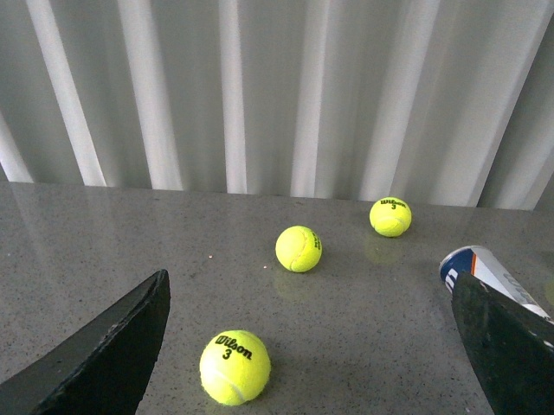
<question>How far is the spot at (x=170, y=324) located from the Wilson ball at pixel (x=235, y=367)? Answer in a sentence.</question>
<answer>I'd say 142 millimetres.</answer>
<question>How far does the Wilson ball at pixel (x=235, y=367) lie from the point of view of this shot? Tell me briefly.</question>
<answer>About 310 millimetres.</answer>
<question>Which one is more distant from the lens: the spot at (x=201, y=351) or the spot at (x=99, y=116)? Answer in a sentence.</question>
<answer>It would be the spot at (x=99, y=116).</answer>
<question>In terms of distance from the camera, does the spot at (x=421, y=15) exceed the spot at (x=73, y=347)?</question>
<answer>Yes.</answer>
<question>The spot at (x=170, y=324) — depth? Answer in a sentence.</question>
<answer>The depth is 419 millimetres.</answer>
